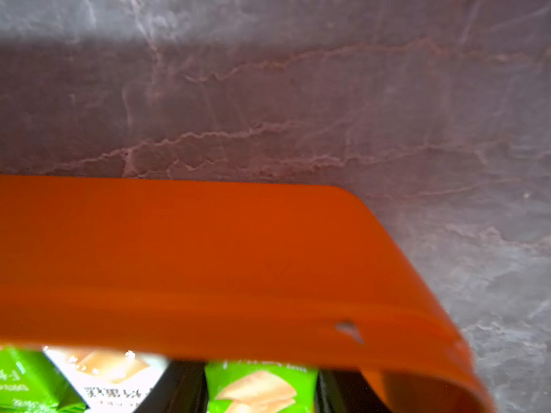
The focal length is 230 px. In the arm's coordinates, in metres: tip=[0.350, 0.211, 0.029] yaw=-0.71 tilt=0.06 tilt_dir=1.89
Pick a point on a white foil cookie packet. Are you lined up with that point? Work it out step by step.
White foil cookie packet: at (112, 377)
Going straight down, the gripper lands at: (262, 296)
Offset right in the picture ≈ -0.053 m
Offset up in the picture ≈ -0.006 m
Picture right, in the arm's axes = (cos(yaw), sin(yaw)) = (cos(-0.71), sin(-0.71)) = (0.758, -0.652)
Picture up, in the arm's axes = (-sin(yaw), cos(yaw)) = (0.652, 0.758)
Move = offset right × picture right + offset up × picture up = -0.053 × (0.758, -0.652) + (-0.006) × (0.652, 0.758) = (-0.044, 0.030) m
New position = tip + move = (0.350, 0.211) + (-0.044, 0.030) = (0.306, 0.241) m
Length of the move = √((-0.044)² + 0.030²) = 0.053 m
Lined up (within 0.02 m)? 0.053 ≥ 0.02, so no
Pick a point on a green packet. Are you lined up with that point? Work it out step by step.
Green packet: at (8, 377)
Going straight down, the gripper lands at: (262, 296)
Offset right in the picture ≈ -0.097 m
Offset up in the picture ≈ -0.011 m
Picture right, in the arm's axes = (cos(yaw), sin(yaw)) = (cos(-0.71), sin(-0.71)) = (0.758, -0.652)
Picture up, in the arm's axes = (-sin(yaw), cos(yaw)) = (0.652, 0.758)
Move = offset right × picture right + offset up × picture up = -0.097 × (0.758, -0.652) + (-0.011) × (0.652, 0.758) = (-0.081, 0.055) m
New position = tip + move = (0.350, 0.211) + (-0.081, 0.055) = (0.269, 0.266) m
Length of the move = √((-0.081)² + 0.055²) = 0.098 m
Lined up (within 0.02 m)? 0.098 ≥ 0.02, so no
